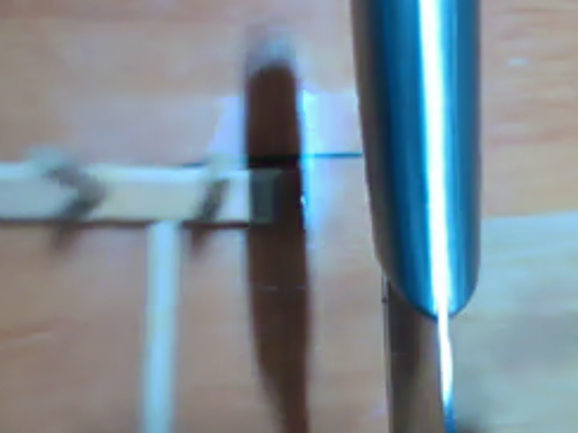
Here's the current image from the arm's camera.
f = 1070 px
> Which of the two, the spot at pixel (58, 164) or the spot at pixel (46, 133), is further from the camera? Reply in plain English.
the spot at pixel (46, 133)
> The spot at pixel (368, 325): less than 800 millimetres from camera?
Yes.
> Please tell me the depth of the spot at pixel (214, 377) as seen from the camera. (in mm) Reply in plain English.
Depth: 391 millimetres.
